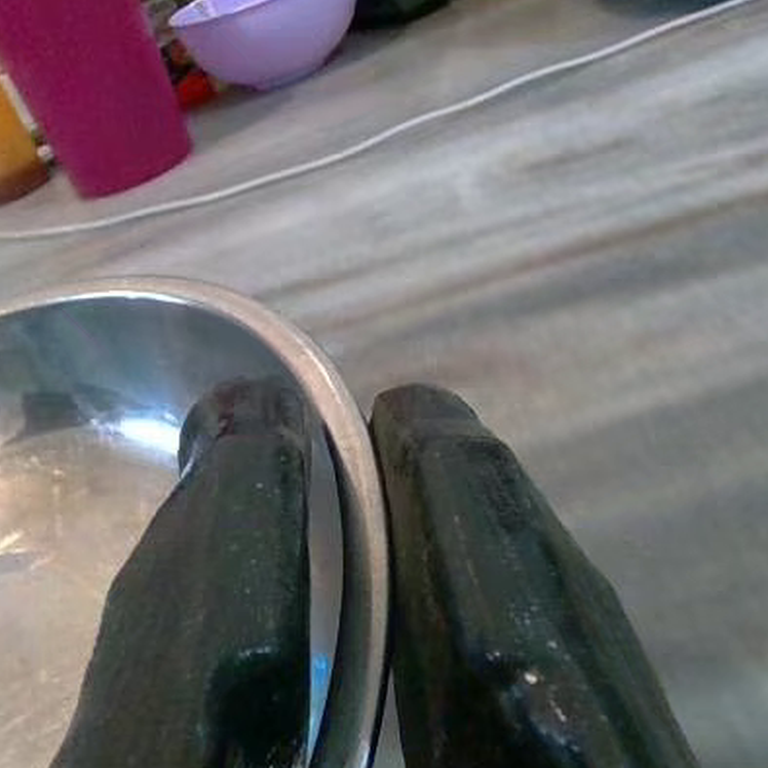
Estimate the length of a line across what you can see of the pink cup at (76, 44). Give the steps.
Real size ≈ 7.6 cm
Endpoints: (9, 72), (143, 18)
Size in the image = √((143 − 9)² + (72 − 18)²) = 144 px
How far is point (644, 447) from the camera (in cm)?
16.0
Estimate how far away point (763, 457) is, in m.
0.149
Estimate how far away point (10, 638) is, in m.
0.147
